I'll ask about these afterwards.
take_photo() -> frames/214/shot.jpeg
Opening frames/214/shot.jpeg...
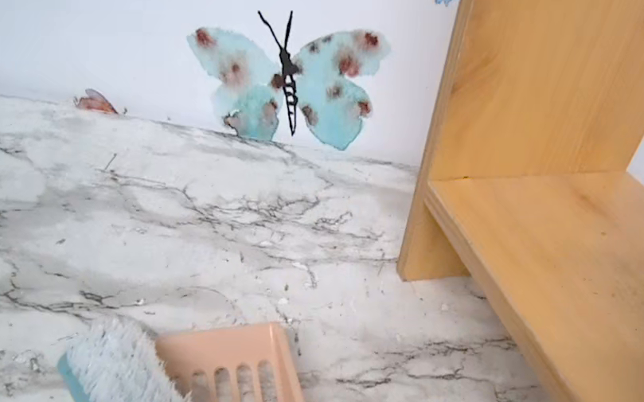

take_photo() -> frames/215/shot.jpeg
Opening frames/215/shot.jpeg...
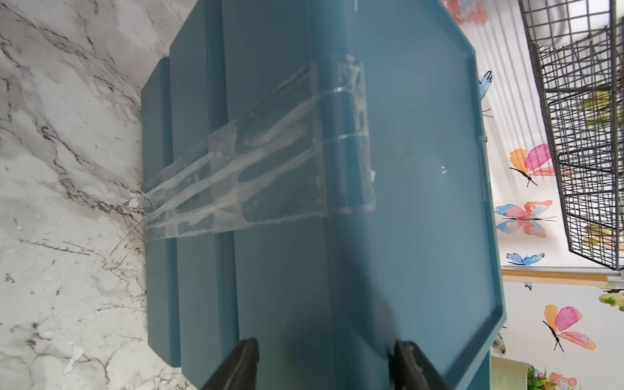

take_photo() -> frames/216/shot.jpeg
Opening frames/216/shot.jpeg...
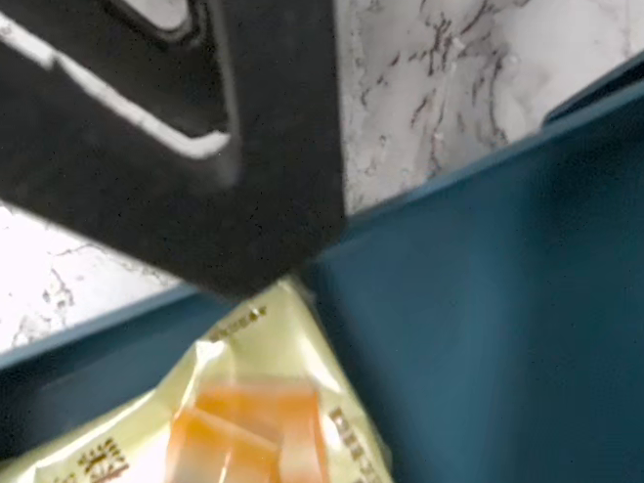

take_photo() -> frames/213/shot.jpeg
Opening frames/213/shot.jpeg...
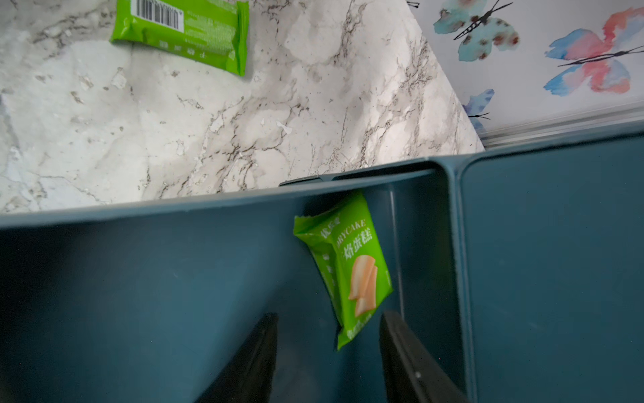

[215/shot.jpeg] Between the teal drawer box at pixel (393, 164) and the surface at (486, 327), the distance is 12.2cm.
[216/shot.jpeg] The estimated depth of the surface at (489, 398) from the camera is 15.3cm.
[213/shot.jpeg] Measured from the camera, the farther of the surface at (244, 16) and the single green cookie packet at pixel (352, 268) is the surface at (244, 16).
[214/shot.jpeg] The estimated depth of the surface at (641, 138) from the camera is 33.1cm.
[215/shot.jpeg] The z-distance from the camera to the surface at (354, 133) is 8.2cm.
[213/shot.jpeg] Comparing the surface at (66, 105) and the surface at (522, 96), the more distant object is the surface at (522, 96).
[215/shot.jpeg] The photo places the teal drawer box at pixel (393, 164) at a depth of 10.6cm.
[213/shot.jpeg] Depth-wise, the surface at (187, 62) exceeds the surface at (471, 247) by 8.6cm.
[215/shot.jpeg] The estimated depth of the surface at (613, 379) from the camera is 56.3cm.
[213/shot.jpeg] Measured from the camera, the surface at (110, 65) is 14.0cm away.
